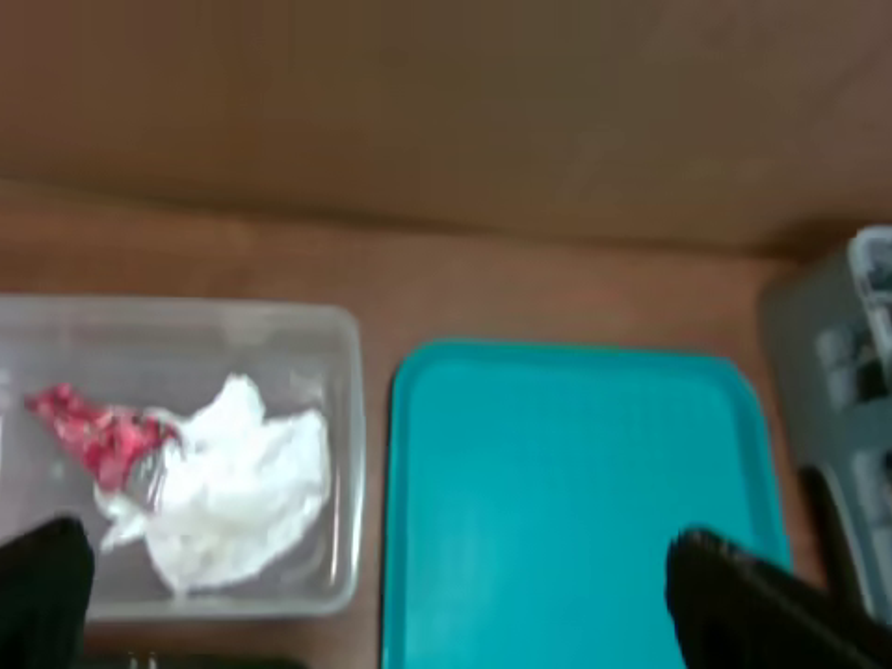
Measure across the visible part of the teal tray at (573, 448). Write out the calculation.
True size ≈ 30.4 cm
Edge pixels: (387, 505), (777, 505)
Size in pixels = 777 - 387 = 390 px
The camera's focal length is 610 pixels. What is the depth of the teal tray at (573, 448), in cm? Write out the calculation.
Distance = focal length × true size / size in pixels = 610 × 30.4 / 390 = 47.5 cm
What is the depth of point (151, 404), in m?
0.465
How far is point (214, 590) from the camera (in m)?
0.403
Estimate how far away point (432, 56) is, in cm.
37.1
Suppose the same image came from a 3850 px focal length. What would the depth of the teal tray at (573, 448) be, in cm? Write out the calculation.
Distance = focal length × true size / size in pixels = 3850 × 30.4 / 390 = 300.1 cm
